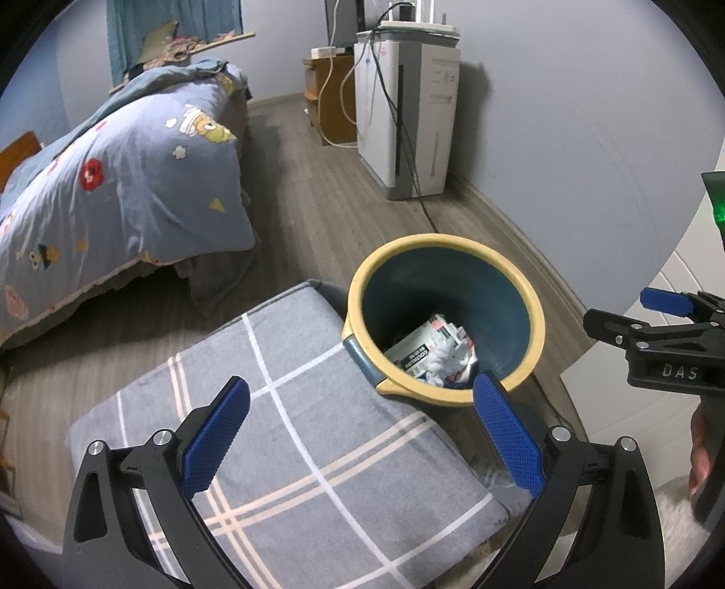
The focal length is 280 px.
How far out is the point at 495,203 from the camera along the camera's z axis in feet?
2.595

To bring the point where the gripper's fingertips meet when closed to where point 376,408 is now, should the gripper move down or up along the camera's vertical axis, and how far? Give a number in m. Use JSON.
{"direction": "down", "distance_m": 0.083}

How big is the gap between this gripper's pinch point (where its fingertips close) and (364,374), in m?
0.167

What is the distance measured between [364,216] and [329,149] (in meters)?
0.651

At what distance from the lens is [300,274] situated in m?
0.729

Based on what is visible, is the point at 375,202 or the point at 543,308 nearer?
the point at 543,308

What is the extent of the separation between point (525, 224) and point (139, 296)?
1.216 m

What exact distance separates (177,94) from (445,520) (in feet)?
2.927

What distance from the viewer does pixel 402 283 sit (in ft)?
1.444

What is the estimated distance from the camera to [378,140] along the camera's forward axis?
2.818 feet

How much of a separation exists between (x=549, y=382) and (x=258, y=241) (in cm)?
81.7

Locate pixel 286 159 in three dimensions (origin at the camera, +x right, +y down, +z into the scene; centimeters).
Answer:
(-38.0, -69.6, 122.5)

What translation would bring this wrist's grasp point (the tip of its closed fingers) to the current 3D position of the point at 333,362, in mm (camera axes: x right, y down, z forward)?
(-34, 39, 188)

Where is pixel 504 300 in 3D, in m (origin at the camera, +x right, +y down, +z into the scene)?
(0.218, 0.002, 0.391)

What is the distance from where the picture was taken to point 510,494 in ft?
0.906

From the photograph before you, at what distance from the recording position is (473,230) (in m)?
0.838

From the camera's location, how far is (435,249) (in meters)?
0.413

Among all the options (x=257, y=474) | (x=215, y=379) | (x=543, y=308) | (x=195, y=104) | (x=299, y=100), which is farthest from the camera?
(x=299, y=100)

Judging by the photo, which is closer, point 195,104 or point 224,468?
point 224,468

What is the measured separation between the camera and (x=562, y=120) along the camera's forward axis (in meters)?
0.419

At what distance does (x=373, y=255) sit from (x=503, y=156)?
61.5 cm

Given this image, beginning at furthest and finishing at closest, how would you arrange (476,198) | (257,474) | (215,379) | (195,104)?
(476,198)
(195,104)
(215,379)
(257,474)

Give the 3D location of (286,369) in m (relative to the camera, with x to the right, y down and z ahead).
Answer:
(-0.091, 0.083, 0.318)

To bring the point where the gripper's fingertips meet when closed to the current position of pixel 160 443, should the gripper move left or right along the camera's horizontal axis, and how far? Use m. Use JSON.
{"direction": "left", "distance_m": 0.058}

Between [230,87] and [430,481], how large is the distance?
120.8 cm

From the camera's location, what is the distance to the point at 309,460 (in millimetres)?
253

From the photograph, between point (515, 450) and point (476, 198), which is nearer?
point (515, 450)
